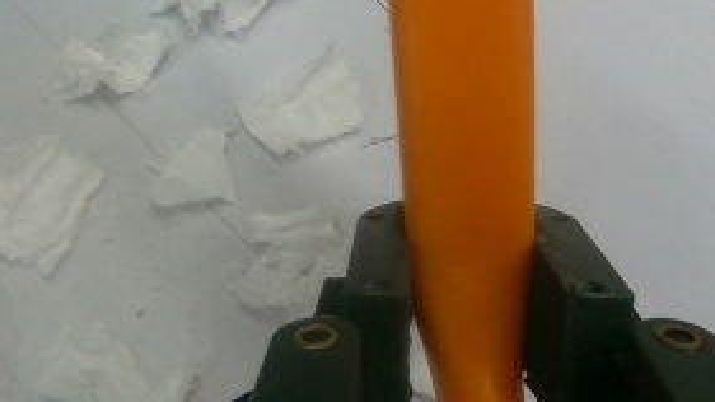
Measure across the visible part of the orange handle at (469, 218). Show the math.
Actual size ~ 2.1 cm
Opposite edges: (407, 220), (534, 216)
Size in the image = sqrt((534 - 407)**2 + (220 - 216)**2) = 127 px
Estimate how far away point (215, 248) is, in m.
0.222
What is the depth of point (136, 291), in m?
0.212
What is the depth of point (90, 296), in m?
0.210
